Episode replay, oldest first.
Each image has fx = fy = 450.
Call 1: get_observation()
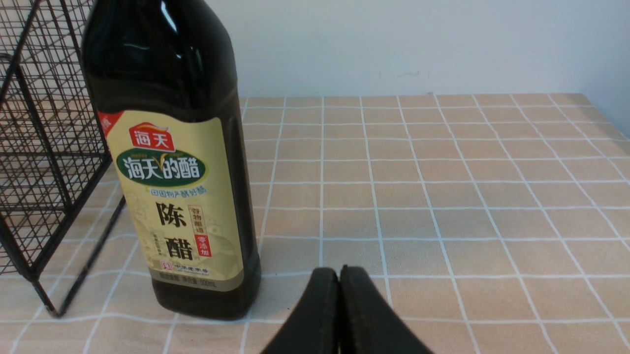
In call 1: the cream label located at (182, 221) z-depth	24.9 cm.
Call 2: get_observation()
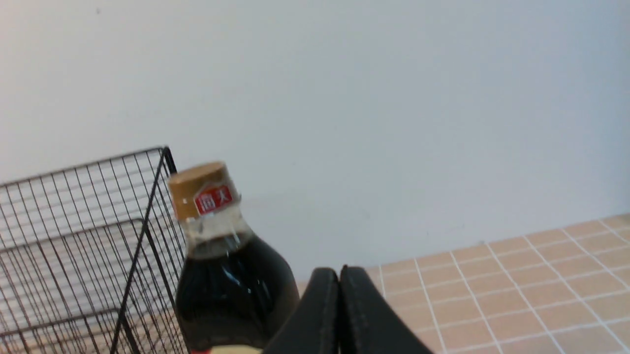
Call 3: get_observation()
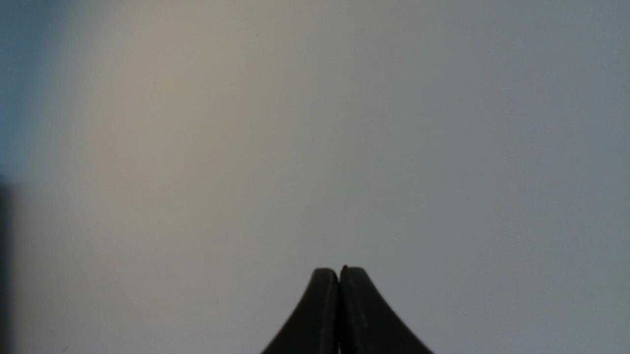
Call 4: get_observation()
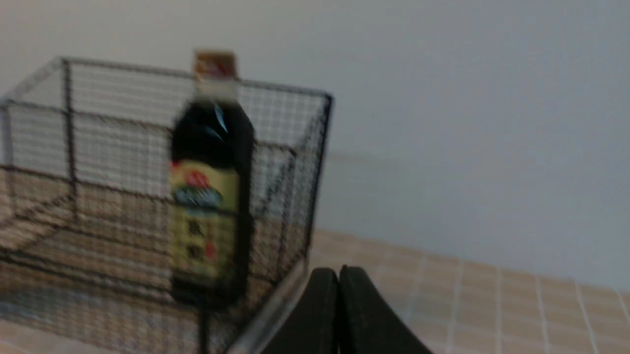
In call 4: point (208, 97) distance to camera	35.4 cm.
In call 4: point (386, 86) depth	57.4 cm.
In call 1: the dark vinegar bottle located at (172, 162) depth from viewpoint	22.5 cm.
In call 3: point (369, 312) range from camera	8.9 cm.
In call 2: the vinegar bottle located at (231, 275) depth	24.2 cm.
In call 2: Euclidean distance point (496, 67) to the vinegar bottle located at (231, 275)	43.3 cm.
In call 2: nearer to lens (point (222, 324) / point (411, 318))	Point (222, 324).
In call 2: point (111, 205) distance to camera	60.6 cm.
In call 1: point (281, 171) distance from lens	44.6 cm.
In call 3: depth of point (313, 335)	8.0 cm.
